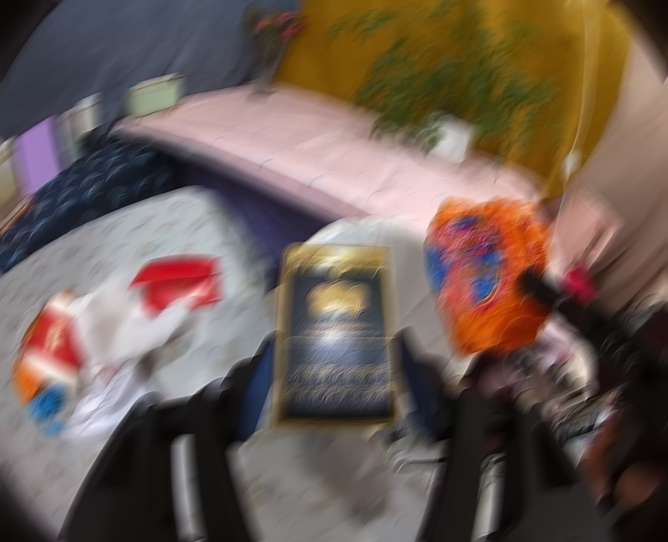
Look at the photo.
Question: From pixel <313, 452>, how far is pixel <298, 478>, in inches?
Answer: 1.1 in

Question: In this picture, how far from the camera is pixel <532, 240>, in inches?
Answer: 5.4 in

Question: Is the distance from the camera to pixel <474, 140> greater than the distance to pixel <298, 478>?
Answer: yes

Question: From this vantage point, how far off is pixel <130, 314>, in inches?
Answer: 7.0 in

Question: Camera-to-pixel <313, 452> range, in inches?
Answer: 7.0 in

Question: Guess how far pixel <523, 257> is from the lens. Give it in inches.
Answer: 5.4 in

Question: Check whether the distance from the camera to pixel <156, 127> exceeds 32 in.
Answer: no

